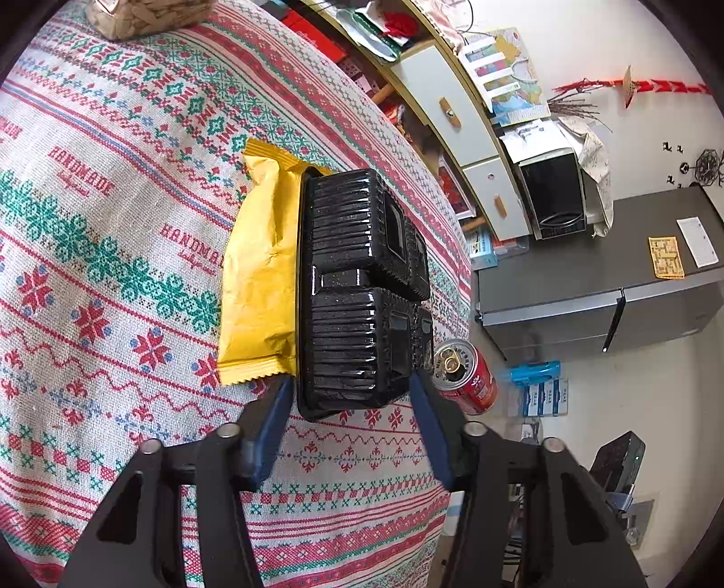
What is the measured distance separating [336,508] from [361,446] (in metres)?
0.045

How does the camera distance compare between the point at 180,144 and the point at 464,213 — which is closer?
the point at 180,144

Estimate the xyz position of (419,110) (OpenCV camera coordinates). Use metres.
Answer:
(0.220, -0.660, 0.769)

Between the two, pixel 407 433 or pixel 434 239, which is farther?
pixel 434 239

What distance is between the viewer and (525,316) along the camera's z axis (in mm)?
1210

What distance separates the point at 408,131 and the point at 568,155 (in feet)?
2.012

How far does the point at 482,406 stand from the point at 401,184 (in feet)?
0.767

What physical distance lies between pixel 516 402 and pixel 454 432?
9.409 ft

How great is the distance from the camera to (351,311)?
101mm

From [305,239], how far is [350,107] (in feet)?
0.630

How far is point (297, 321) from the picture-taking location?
0.105m

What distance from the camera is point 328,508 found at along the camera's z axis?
0.137 meters

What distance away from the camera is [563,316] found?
108.8 cm

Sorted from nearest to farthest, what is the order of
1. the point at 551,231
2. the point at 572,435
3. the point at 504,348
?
1. the point at 551,231
2. the point at 504,348
3. the point at 572,435

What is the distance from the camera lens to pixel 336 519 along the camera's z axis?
0.458ft

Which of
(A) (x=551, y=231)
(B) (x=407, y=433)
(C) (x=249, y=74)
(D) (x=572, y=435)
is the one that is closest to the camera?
(C) (x=249, y=74)

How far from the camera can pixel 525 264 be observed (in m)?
1.288

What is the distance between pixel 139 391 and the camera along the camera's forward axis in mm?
81

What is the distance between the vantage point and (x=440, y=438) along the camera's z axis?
6.8 centimetres

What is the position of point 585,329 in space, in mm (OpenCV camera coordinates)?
(1266, 131, 1160)

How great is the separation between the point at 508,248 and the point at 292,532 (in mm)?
1542

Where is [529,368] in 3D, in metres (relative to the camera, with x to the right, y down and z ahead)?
(1.519, 0.546, 2.074)

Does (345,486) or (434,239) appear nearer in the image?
(345,486)
